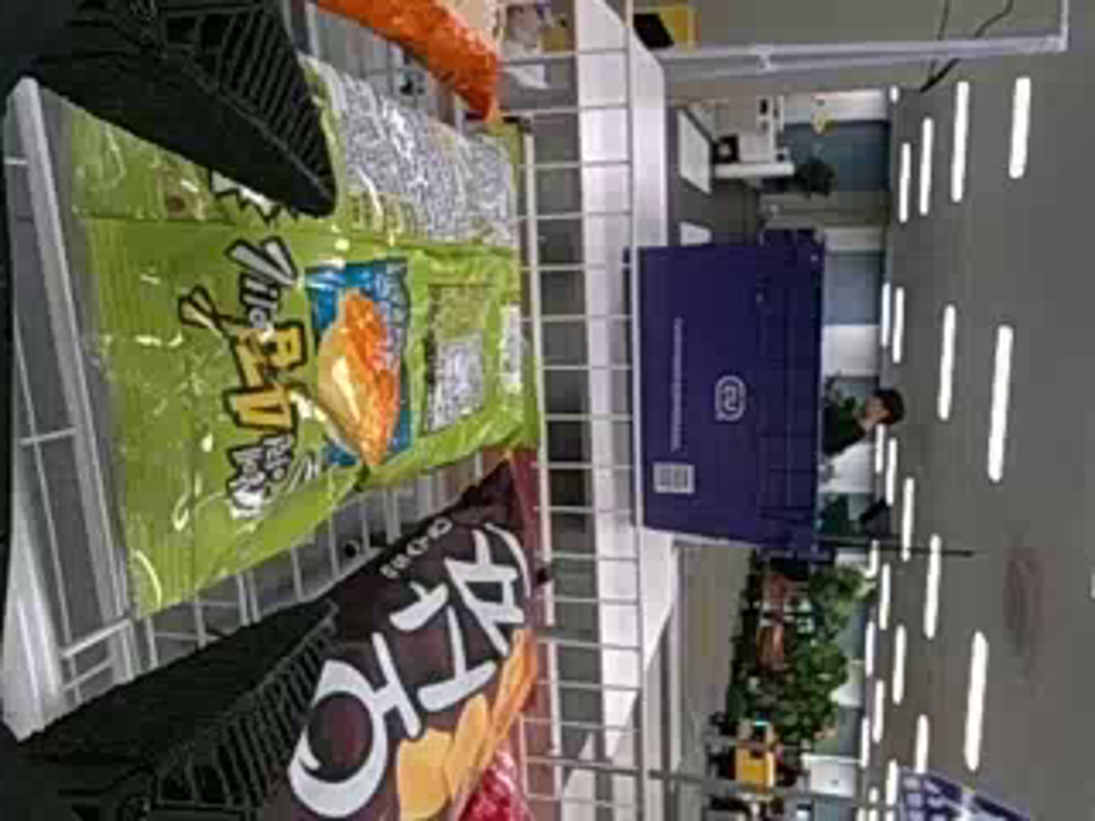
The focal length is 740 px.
How far into the scene is the purple crate, counting from the camera?
A: 11ft
B: 7ft
C: 19ft
D: 4ft
=> D
Let me know whether the purple crate exceeds 0.4ft in width.
A: No
B: Yes
=> B
